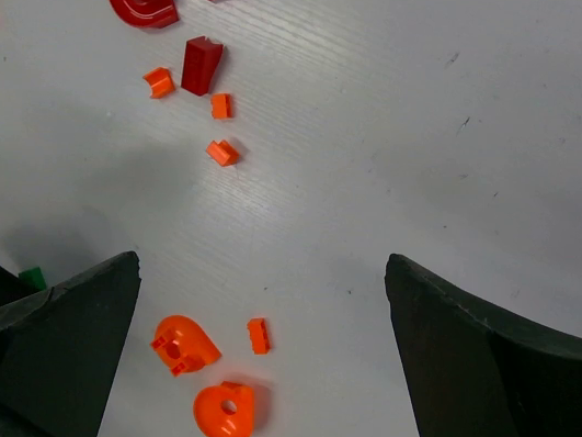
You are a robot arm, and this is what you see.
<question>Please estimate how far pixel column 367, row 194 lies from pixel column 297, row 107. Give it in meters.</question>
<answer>I get 0.070 m.</answer>
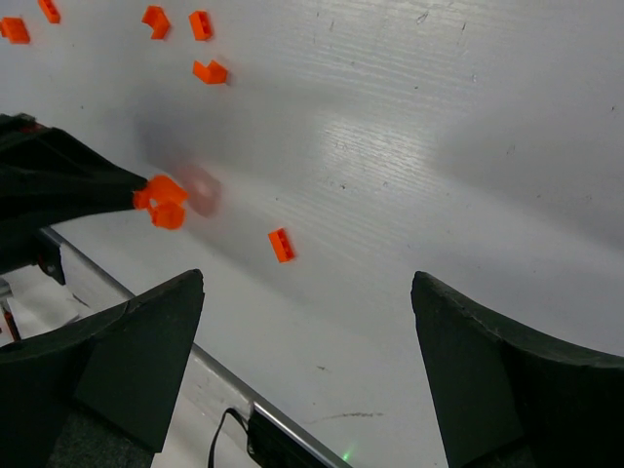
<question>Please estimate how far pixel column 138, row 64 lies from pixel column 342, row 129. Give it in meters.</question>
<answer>I get 0.204 m.</answer>
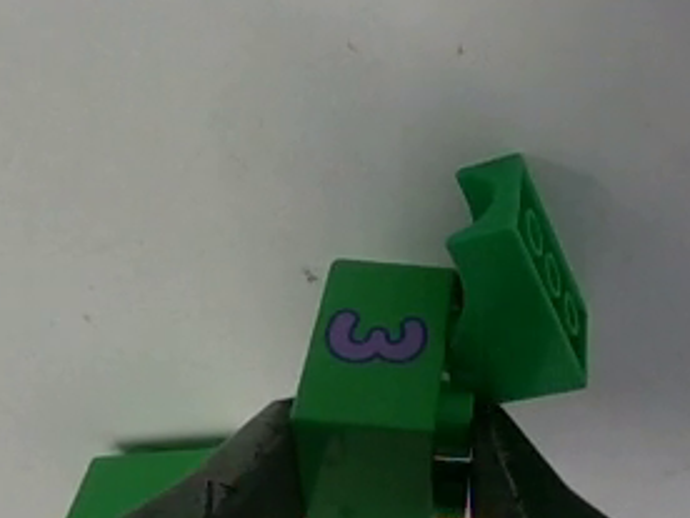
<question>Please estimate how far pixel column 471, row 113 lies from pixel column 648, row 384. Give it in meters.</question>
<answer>I get 0.059 m.</answer>
